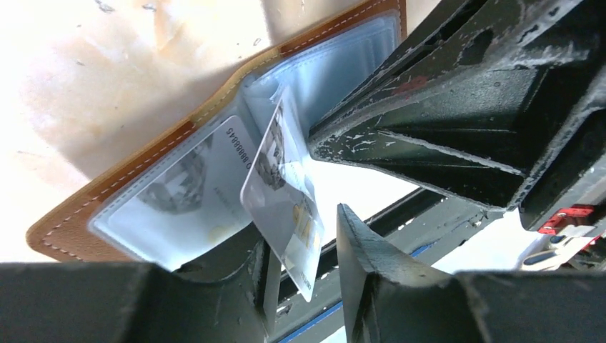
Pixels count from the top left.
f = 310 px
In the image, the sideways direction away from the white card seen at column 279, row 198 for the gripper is right.
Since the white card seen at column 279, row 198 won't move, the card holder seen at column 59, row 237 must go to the right in the image to meet it.
